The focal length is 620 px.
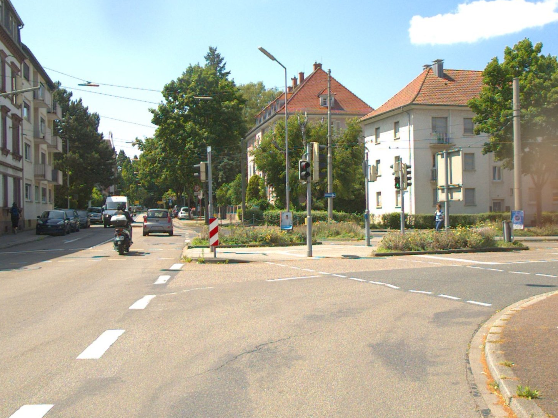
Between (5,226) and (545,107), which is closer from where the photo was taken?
(5,226)

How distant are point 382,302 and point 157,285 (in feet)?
14.6

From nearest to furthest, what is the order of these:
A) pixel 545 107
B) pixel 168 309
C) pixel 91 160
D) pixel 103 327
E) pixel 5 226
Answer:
1. pixel 103 327
2. pixel 168 309
3. pixel 5 226
4. pixel 545 107
5. pixel 91 160

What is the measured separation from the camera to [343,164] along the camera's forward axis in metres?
48.2

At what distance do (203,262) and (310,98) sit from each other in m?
53.9

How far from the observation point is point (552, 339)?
6.68m

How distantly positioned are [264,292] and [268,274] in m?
2.88

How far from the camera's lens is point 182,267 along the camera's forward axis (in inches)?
609

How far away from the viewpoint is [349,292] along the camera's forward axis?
436 inches

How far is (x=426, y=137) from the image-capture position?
52.4 metres

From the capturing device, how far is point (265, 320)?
8214 mm

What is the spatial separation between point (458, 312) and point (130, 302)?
200 inches

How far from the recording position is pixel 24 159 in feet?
141

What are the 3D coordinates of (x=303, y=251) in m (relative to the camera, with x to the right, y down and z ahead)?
(0.84, 1.37, 21.10)

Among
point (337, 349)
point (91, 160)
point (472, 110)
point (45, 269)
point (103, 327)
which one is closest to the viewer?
point (337, 349)

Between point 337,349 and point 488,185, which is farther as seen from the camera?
point 488,185

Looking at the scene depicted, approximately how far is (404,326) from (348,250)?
13.6 m

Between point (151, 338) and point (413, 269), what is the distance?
9.27 meters

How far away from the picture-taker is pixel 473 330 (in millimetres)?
7727

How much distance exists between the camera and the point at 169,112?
171ft

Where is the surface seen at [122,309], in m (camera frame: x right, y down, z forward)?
(-2.32, 1.42, 9.26)

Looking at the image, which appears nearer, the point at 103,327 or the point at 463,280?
the point at 103,327

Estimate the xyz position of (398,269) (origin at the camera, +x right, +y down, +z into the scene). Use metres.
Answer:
(2.94, 1.40, 15.20)
